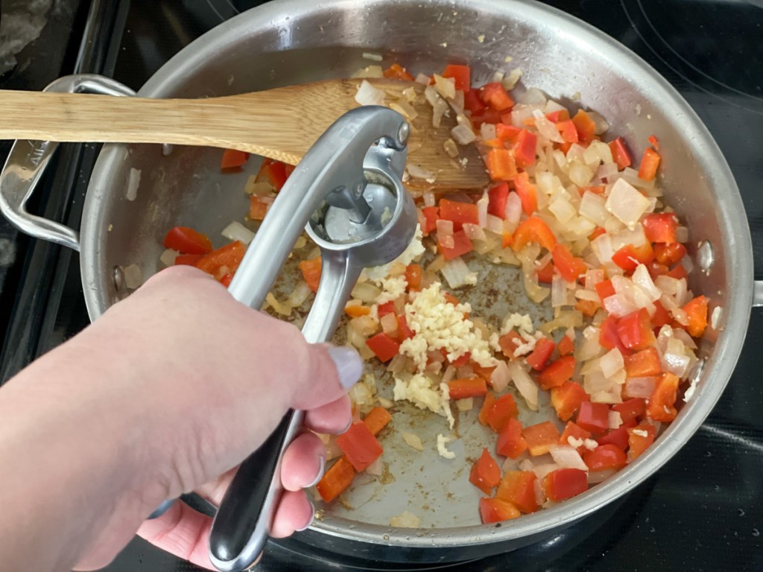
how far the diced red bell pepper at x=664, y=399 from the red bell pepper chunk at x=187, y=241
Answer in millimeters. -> approx 213 mm
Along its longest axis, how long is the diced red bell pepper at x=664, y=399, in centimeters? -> It comes to about 2.0 cm.
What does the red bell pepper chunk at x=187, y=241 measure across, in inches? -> About 0.5 in.
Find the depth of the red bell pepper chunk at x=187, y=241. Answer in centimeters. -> 45.7 cm or so.
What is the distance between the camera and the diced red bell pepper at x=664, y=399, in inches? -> It's about 16.5 in away.
